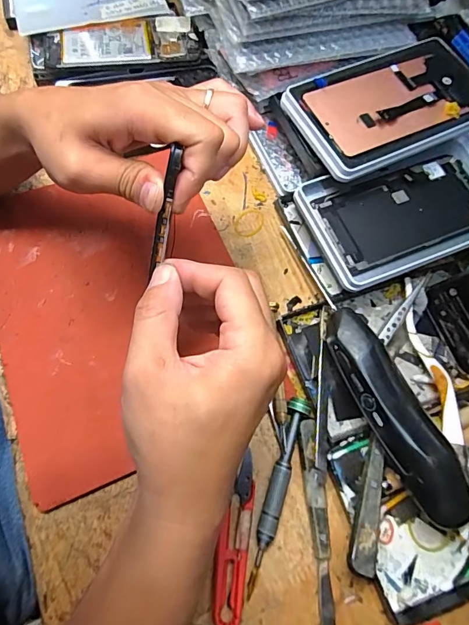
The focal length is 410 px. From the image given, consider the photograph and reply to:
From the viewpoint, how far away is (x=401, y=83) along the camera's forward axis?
36.7 centimetres

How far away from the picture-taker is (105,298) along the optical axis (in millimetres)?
336

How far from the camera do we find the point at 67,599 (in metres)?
0.287

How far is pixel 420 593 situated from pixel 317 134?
0.334 meters

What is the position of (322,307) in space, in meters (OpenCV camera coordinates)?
(0.070, -0.009, 0.359)

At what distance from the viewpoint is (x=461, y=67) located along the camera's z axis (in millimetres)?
378

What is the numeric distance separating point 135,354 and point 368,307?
23.8 cm

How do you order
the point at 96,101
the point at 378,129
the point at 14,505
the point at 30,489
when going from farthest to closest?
the point at 14,505 → the point at 378,129 → the point at 30,489 → the point at 96,101

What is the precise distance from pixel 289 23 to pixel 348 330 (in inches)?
10.82

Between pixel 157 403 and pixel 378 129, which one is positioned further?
pixel 378 129

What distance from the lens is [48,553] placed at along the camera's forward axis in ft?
0.952

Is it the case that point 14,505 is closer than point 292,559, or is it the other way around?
point 292,559

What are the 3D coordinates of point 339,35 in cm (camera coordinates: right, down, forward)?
(9.8, -26.5, 36.3)

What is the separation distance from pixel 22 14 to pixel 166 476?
0.480 metres

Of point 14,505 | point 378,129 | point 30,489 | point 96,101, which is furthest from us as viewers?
point 14,505

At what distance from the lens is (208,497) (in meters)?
0.205

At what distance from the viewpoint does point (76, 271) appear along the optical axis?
0.335 m

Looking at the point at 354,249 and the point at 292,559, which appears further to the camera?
the point at 354,249

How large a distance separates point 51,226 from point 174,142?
19.8 cm

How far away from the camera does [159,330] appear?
206 mm

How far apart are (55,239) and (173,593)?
0.265 m

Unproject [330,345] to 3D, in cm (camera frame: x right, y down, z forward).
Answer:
(7.0, 2.0, 33.3)

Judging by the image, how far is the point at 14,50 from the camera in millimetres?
388
